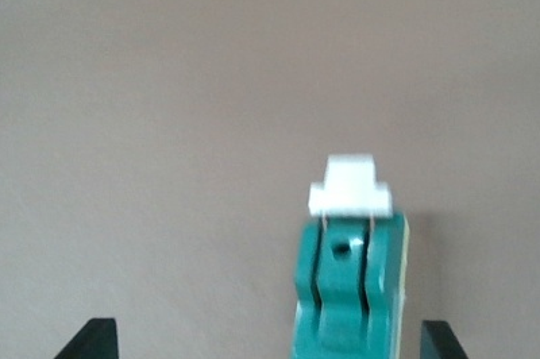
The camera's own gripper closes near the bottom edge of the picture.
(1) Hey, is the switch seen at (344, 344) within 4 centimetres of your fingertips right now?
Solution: no
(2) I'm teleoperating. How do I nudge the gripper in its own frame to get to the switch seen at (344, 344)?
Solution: 2.9 centimetres to the right, 2.7 centimetres down and 6.2 centimetres forward
